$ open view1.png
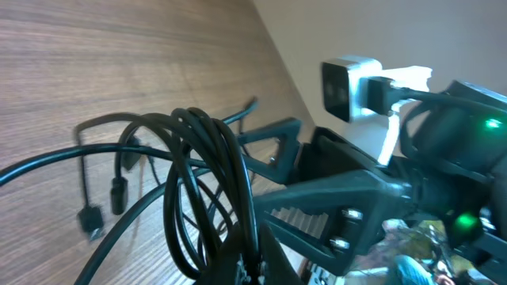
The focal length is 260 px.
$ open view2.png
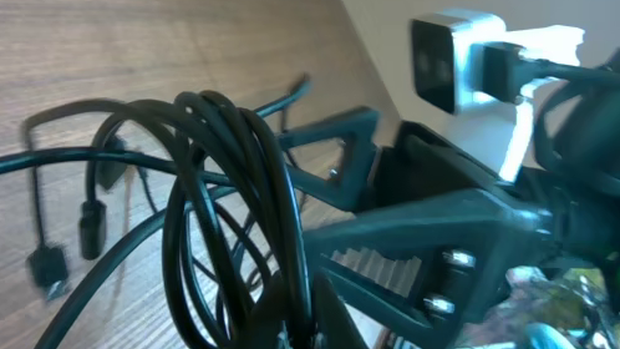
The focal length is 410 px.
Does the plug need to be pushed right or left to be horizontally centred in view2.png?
right
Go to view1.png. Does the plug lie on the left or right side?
left
